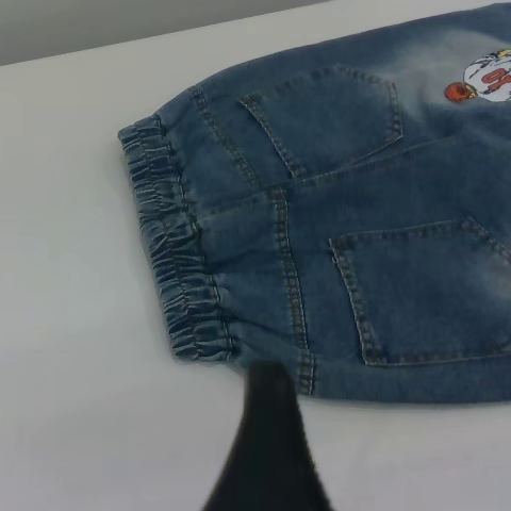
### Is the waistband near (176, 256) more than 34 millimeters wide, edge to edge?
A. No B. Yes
B. Yes

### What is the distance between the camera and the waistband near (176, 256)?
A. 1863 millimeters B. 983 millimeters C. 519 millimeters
C. 519 millimeters

